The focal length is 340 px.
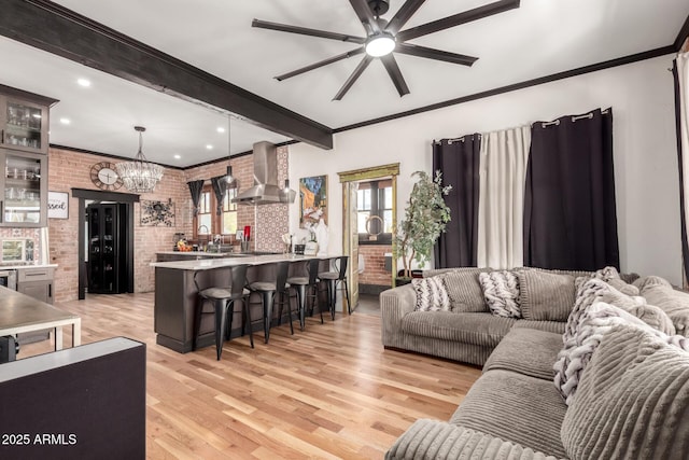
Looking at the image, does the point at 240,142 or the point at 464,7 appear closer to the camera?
the point at 464,7

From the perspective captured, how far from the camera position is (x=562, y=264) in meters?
3.61

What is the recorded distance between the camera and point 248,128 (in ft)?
18.0

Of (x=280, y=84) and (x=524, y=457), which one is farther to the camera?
(x=280, y=84)

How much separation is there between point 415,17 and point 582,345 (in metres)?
2.65

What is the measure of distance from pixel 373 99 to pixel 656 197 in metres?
3.19

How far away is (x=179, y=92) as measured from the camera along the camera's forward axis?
3365 mm

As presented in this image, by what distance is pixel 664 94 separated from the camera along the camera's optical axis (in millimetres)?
3252

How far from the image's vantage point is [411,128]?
479cm

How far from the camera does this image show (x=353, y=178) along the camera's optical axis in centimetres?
534

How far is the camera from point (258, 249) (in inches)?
266

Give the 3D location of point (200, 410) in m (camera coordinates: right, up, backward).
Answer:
(-0.99, -1.24, -2.33)

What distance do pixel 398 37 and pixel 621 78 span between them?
8.64 ft

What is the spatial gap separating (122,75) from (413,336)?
3.60 meters

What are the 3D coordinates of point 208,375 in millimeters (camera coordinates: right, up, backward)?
(-1185, -1265, -2941)

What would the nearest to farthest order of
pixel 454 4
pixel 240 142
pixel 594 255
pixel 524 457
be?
pixel 524 457 < pixel 454 4 < pixel 594 255 < pixel 240 142

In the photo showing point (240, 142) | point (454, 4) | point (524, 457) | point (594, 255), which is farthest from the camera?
point (240, 142)

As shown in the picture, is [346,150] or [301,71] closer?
[301,71]

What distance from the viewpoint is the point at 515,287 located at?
129 inches

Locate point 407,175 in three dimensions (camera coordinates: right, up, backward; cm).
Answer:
(89, 78, -479)

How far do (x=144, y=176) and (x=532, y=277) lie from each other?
5585mm

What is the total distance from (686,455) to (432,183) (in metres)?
3.77

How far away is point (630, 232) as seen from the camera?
3385mm
